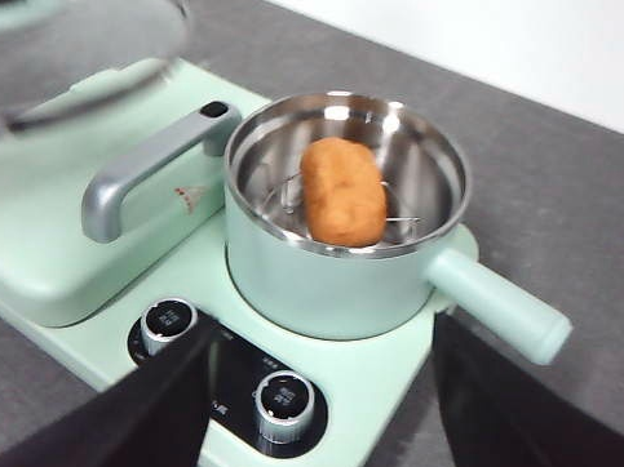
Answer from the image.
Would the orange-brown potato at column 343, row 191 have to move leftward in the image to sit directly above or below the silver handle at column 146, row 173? yes
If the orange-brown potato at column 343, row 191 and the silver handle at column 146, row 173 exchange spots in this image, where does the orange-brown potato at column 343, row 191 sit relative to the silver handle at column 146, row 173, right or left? left
